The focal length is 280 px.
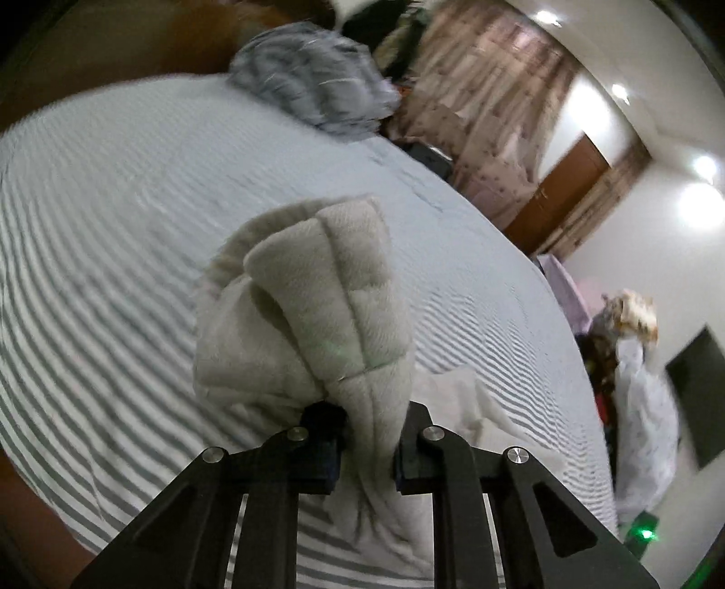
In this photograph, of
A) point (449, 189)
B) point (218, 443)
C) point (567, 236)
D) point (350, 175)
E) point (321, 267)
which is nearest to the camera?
point (321, 267)

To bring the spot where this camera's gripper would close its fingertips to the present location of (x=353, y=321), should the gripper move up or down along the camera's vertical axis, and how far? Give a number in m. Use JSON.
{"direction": "up", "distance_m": 0.031}

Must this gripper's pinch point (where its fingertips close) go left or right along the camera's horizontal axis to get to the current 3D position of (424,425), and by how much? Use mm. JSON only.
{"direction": "right", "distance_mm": 20}

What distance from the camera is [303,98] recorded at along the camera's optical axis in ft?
2.25

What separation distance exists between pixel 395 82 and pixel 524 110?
178.8 cm

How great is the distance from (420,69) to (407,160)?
2.46m

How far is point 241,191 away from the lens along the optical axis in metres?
0.35

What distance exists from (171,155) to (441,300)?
0.51 m

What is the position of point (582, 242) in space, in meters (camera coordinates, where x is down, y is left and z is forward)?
(-0.902, -2.989, 2.920)

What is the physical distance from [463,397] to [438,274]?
266mm

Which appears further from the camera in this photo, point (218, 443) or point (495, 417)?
point (495, 417)

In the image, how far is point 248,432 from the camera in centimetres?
18.1

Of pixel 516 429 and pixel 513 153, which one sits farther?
pixel 513 153

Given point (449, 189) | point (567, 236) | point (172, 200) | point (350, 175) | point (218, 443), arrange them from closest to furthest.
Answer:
point (218, 443) < point (172, 200) < point (350, 175) < point (449, 189) < point (567, 236)

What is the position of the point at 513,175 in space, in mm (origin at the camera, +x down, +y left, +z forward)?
(-1636, -1850, 2839)

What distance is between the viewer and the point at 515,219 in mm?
3232

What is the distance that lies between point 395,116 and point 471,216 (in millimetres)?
2509

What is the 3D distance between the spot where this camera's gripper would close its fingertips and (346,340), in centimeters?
5.8

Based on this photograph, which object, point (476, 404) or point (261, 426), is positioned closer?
point (261, 426)

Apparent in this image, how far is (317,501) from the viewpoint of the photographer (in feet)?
0.58

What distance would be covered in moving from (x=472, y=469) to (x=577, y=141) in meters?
4.17

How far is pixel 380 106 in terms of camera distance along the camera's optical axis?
41.28 inches

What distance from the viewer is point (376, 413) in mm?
81

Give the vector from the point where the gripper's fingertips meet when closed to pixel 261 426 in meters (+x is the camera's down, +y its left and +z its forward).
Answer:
(0.052, 0.075, 0.054)

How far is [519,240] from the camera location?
3392mm

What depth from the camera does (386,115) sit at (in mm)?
1224

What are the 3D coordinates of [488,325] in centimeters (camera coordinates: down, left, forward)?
(3.5, -24.6, 51.7)
